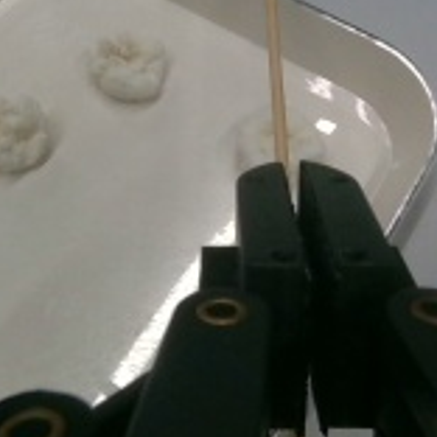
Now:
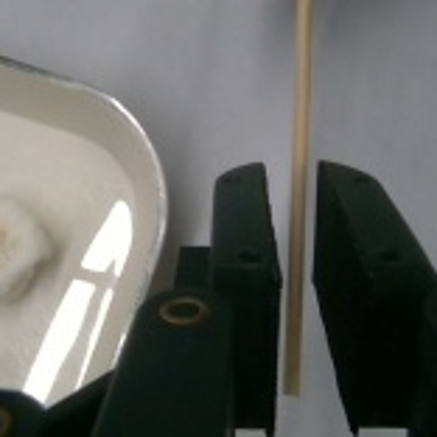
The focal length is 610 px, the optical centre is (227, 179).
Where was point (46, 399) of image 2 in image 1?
hidden
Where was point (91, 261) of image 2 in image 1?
hidden
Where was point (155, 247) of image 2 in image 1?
[427, 158]
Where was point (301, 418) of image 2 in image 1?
out of view
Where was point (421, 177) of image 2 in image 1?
out of view
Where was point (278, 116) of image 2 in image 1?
out of view
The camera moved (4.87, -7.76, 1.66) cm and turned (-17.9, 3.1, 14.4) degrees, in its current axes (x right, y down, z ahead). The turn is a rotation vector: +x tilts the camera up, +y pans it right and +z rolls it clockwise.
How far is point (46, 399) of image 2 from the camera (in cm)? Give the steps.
Same point in image 1: hidden, so can't triangulate
Estimated depth ≈ 13.8 cm
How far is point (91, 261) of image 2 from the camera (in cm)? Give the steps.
Same point in image 1: hidden, so can't triangulate
Estimated depth ≈ 14.4 cm
